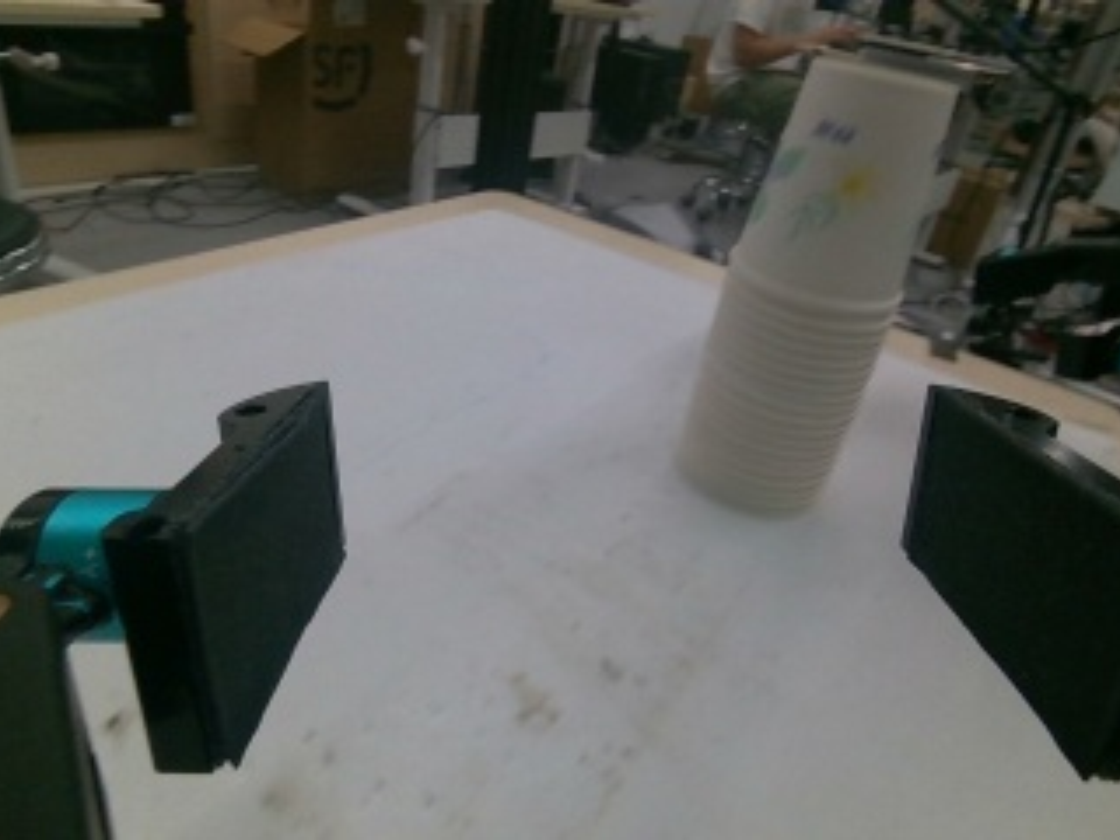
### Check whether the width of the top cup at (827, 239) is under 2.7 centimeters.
no

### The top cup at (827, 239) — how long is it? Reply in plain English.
The physical length of the top cup at (827, 239) comes to roughly 8.2 centimeters.

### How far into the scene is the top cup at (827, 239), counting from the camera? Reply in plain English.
The distance from the camera to the top cup at (827, 239) is 28.2 centimeters.

